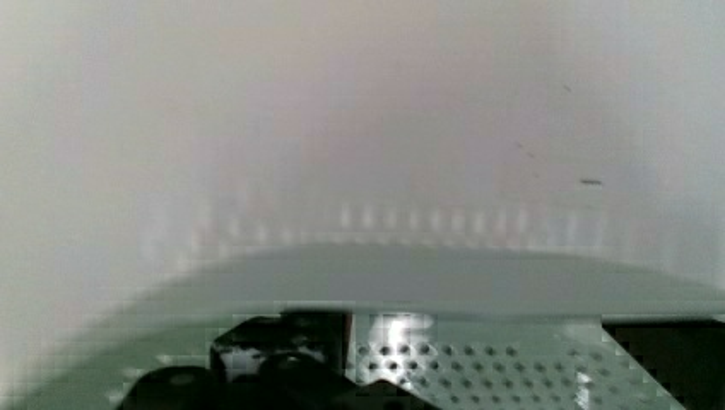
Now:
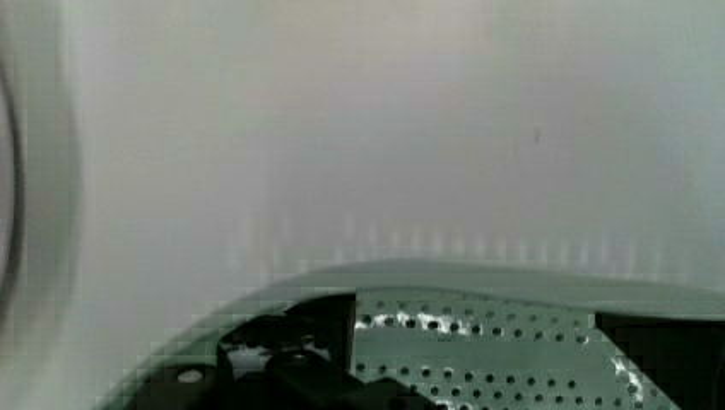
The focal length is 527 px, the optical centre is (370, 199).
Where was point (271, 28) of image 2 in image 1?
out of view
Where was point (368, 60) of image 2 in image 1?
out of view
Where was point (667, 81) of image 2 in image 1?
out of view
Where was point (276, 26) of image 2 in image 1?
out of view
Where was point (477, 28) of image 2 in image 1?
out of view
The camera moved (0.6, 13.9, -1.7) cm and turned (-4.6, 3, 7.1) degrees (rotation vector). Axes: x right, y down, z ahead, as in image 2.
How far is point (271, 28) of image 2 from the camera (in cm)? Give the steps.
In image 1: out of view, so can't triangulate
Depth ~ 19.1 cm
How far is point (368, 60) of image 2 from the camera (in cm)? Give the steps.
In image 1: out of view, so can't triangulate
Depth ~ 19.4 cm
